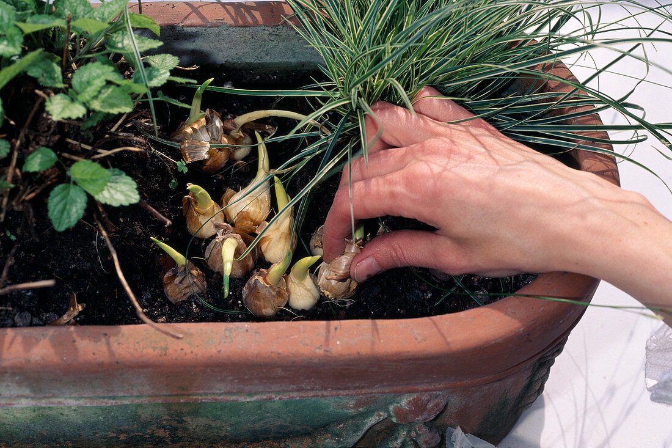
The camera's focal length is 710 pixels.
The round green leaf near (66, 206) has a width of 1.0 inches.
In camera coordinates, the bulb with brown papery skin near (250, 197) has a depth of 19.1 inches.
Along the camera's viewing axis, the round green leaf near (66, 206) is 14.7 inches out.
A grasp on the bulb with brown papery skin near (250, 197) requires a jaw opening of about 1.2 inches.
